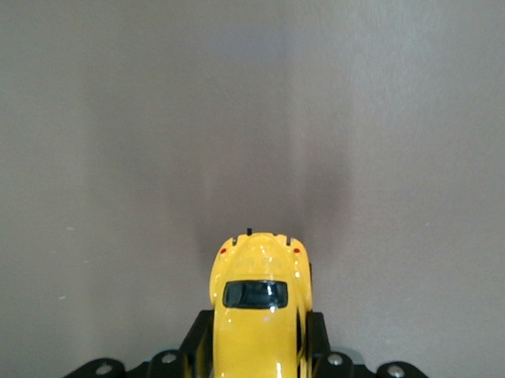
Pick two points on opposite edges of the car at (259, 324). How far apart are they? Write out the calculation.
True span ≈ 3.7 cm
Opposite edges: (213, 324), (306, 324)
Span in pixels = 306 − 213 = 93 px
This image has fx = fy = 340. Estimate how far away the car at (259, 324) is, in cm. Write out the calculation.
Distance = focal length × true span / span in pixels = 340 × 3.7 / 93 = 13.5 cm
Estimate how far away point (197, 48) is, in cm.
18.0
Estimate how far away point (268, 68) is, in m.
0.18
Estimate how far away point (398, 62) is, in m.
0.17
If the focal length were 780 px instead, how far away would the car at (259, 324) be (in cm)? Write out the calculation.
Distance = focal length × true span / span in pixels = 780 × 3.7 / 93 = 31.0 cm
